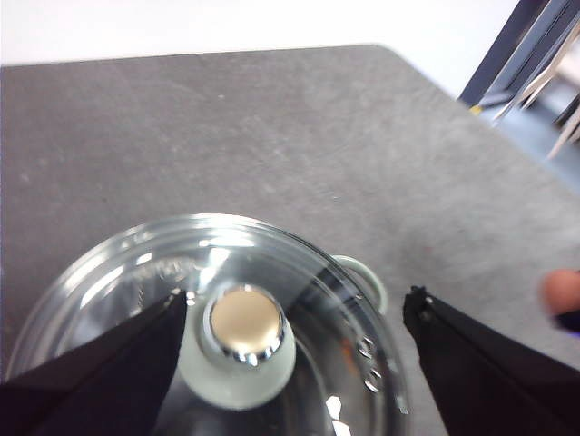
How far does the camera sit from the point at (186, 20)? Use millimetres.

713 millimetres.

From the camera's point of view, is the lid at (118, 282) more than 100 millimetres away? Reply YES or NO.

YES.

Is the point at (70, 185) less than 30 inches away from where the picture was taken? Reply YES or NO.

YES.

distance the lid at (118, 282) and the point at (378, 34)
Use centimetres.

96.3 centimetres.

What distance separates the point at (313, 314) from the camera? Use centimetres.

34.1 centimetres.

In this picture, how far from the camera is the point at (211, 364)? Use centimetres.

22.8 centimetres.

